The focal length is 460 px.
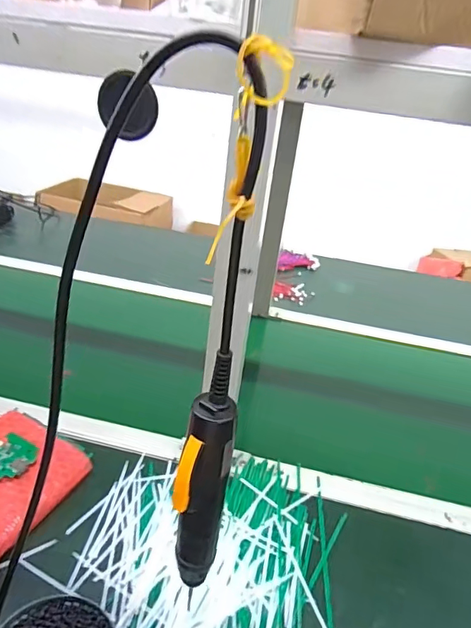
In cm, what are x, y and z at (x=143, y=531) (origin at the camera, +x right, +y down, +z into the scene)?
(-10.2, 24.3, 50.7)

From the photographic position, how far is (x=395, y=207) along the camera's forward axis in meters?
2.646

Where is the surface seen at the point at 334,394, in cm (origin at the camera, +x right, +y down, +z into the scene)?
(22.9, 18.7, 106.0)

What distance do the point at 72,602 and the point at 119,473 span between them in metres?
0.165

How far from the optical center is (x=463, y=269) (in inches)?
83.43

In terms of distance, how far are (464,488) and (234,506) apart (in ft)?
2.162

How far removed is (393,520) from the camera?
1.849ft

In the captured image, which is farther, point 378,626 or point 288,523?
point 288,523

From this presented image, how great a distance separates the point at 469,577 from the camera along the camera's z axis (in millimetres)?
501

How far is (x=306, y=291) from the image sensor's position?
109.3cm

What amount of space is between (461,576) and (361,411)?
55.8cm

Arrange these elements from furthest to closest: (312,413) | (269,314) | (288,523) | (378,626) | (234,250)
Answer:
(312,413) > (269,314) > (288,523) > (378,626) > (234,250)

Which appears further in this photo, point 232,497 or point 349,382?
point 349,382

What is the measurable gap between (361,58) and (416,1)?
5.4cm

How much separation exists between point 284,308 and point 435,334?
34.4cm

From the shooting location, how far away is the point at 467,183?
2.508 m

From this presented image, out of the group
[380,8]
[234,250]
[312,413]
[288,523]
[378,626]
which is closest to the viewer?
[234,250]

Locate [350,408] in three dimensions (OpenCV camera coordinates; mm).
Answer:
(267, 218, 1060)

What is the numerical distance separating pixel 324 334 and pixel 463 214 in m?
1.963

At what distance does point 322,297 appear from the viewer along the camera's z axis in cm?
109.0

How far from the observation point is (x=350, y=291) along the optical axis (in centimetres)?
112.9

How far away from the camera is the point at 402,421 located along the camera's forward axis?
1.025 metres

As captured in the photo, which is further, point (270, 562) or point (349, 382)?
point (349, 382)
